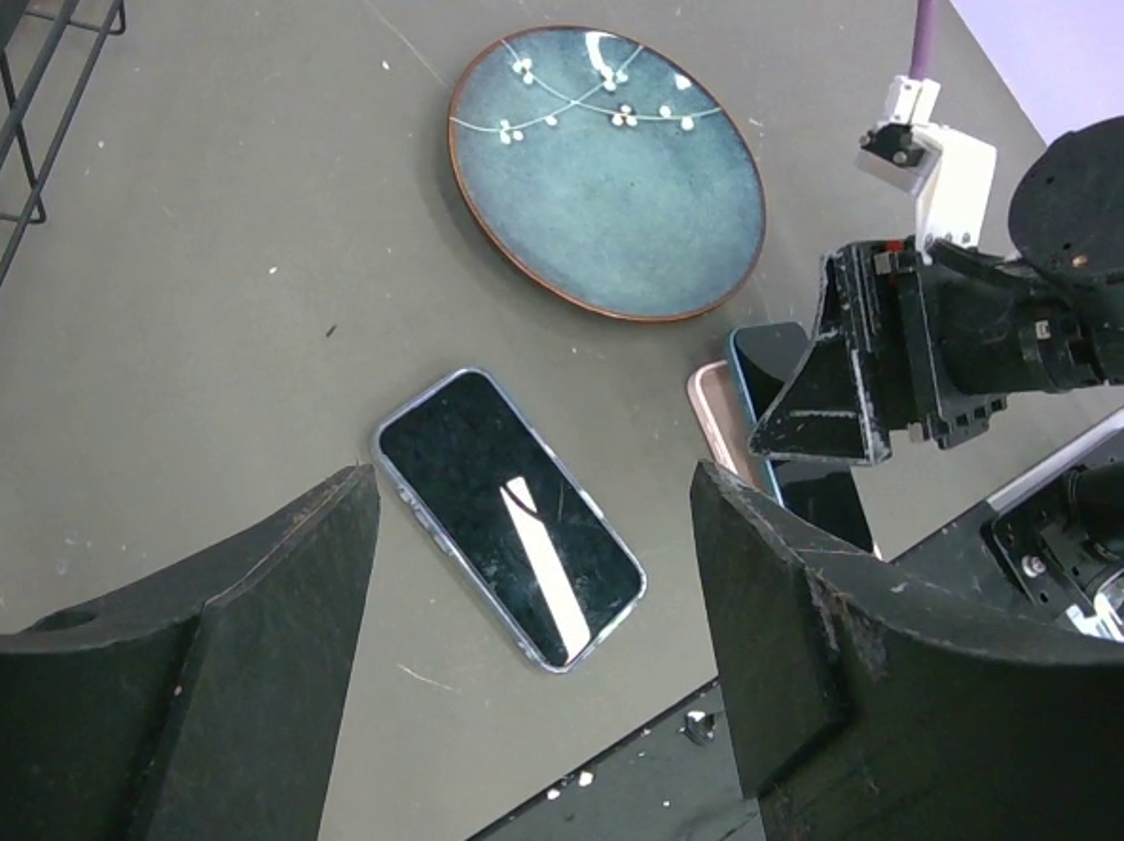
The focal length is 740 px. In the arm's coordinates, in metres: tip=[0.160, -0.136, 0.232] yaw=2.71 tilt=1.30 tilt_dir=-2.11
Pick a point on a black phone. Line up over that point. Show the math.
Black phone: at (469, 463)
Where the gripper would land: (374, 608)
Gap right in the image ≈ 0.040 m
Gap up in the image ≈ 0.071 m
Image right, in the arm's axes = (cos(yaw), sin(yaw)) = (cos(2.71), sin(2.71)) = (-0.908, 0.418)
Image up, in the arm's axes = (-sin(yaw), cos(yaw)) = (-0.418, -0.908)
Move = gap right * image right + gap up * image up = 0.040 * (-0.908, 0.418) + 0.071 * (-0.418, -0.908) = (-0.066, -0.048) m
New position = tip + move = (0.160, -0.136) + (-0.066, -0.048) = (0.094, -0.184) m
Distance to move = sqrt((-0.066)^2 + (-0.048)^2) = 0.082 m
Already lined up (within 0.02 m)? 0.082 >= 0.02, so no
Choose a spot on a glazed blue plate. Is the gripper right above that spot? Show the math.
Glazed blue plate: at (603, 169)
Where the gripper would land: (374, 608)
Gap right in the image ≈ 0.120 m
Gap up in the image ≈ 0.271 m
Image right, in the arm's axes = (cos(yaw), sin(yaw)) = (cos(2.71), sin(2.71)) = (-0.908, 0.418)
Image up, in the arm's axes = (-sin(yaw), cos(yaw)) = (-0.418, -0.908)
Move = gap right * image right + gap up * image up = 0.120 * (-0.908, 0.418) + 0.271 * (-0.418, -0.908) = (-0.222, -0.196) m
New position = tip + move = (0.160, -0.136) + (-0.222, -0.196) = (-0.062, -0.332) m
Distance to move = sqrt((-0.222)^2 + (-0.196)^2) = 0.296 m
Lined up (within 0.02 m)? 0.296 >= 0.02, so no
